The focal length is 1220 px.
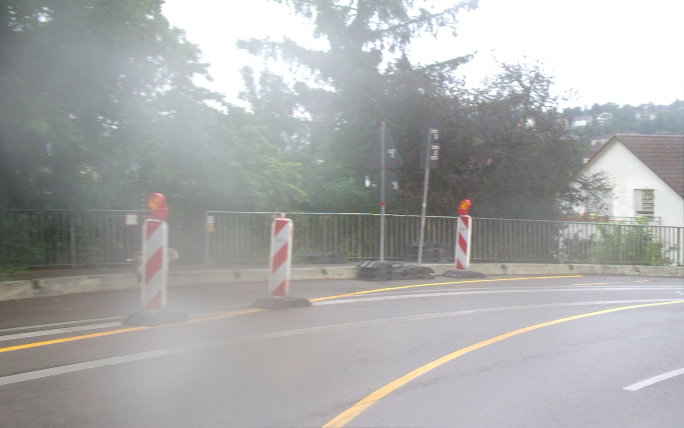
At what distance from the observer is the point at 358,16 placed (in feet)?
107

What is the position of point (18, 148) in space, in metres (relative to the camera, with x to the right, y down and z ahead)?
(-4.98, -0.95, 18.90)

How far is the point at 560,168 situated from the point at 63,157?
47.5ft

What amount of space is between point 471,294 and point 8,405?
1172cm

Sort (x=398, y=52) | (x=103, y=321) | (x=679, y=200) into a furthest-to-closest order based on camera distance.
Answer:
1. (x=679, y=200)
2. (x=398, y=52)
3. (x=103, y=321)

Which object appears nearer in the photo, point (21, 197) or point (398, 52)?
point (21, 197)

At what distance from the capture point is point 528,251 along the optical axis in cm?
2870

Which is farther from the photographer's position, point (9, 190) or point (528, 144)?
point (528, 144)

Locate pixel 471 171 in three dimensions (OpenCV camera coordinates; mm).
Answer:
(2936, -838, 27246)

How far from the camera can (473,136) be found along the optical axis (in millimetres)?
27521

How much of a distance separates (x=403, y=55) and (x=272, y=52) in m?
3.93

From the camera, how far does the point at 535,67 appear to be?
1105 inches

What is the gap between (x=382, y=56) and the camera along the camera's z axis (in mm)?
36059

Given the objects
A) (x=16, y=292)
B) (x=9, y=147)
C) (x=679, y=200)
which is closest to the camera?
(x=16, y=292)

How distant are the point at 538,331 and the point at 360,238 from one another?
14215 millimetres

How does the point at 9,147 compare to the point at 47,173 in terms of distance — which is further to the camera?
the point at 47,173

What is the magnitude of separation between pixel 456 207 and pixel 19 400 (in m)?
20.0

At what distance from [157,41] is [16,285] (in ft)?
18.5

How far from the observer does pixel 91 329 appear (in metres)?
13.6

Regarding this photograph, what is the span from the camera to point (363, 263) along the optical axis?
2512 cm

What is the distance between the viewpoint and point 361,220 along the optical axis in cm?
2977

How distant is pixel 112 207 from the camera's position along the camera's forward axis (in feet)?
69.1

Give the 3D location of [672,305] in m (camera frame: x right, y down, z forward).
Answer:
(5.26, 1.51, 19.30)
